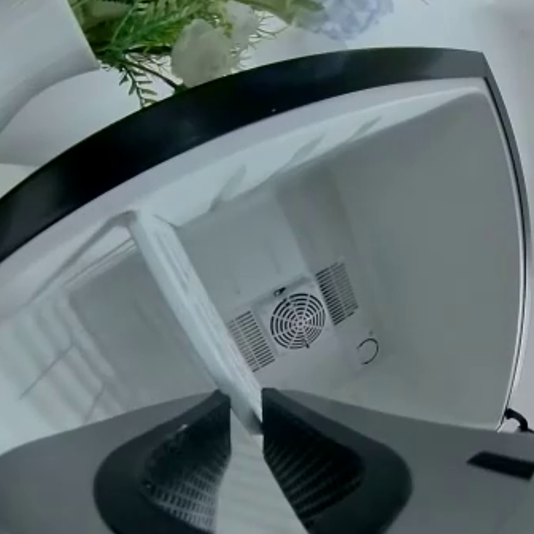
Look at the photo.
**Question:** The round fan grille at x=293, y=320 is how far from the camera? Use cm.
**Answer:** 31.6 centimetres

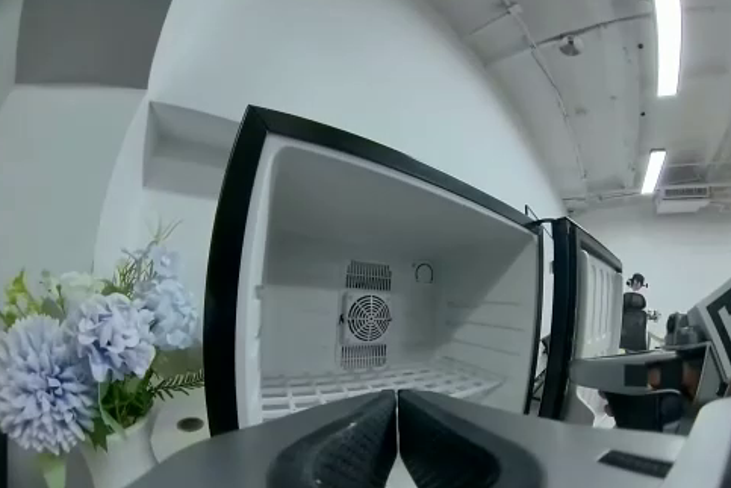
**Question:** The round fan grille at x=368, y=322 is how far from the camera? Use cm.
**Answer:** 39.3 centimetres

